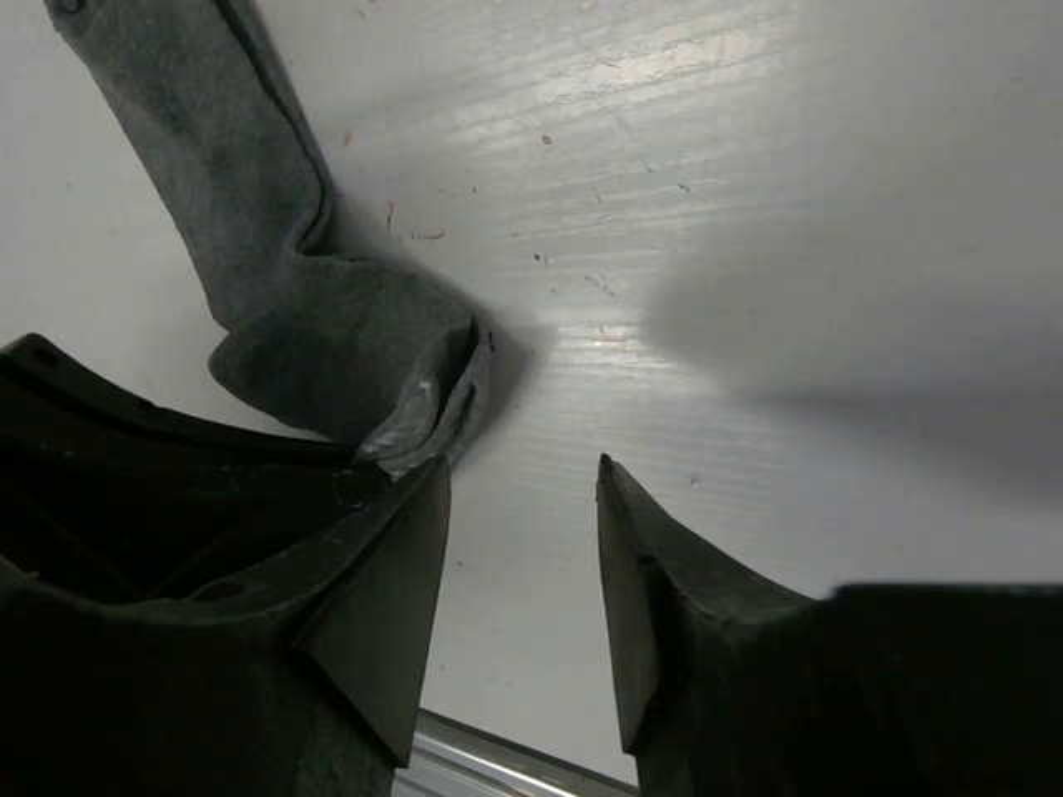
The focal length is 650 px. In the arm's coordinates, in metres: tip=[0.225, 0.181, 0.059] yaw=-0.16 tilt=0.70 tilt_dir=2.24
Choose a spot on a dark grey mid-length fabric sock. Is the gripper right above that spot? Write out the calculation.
Dark grey mid-length fabric sock: pixel (349, 347)
Spot straight below the gripper: (623, 396)
Error right in the picture ~ -0.100 m
Error up in the picture ~ -0.001 m
Picture right, in the arm's axes = (cos(yaw), sin(yaw)) = (cos(-0.16), sin(-0.16)) = (0.987, -0.159)
Picture up, in the arm's axes = (-sin(yaw), cos(yaw)) = (0.159, 0.987)
Move = error right * picture right + error up * picture up = -0.100 * (0.987, -0.159) + (-0.001) * (0.159, 0.987) = (-0.099, 0.015) m
New position = tip + move = (0.225, 0.181) + (-0.099, 0.015) = (0.126, 0.196) m
Length of the move = sqrt((-0.099)**2 + 0.015**2) = 0.100 m
Lined up (within 0.02 m)? 0.100 >= 0.02, so no
